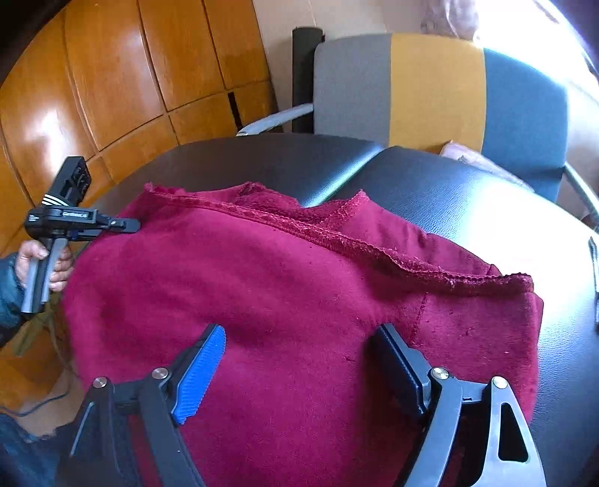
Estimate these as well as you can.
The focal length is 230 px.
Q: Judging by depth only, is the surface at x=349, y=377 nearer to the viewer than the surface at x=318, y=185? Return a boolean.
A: True
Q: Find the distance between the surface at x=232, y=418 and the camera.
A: ~3.6 in.
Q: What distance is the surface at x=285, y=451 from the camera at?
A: ~3.1 in.
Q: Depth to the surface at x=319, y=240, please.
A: ~6.4 in.
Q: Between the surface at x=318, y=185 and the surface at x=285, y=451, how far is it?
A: ~11.1 in.
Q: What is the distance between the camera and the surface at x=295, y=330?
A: ~4.8 in.
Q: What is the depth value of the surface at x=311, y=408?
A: ~3.7 in.
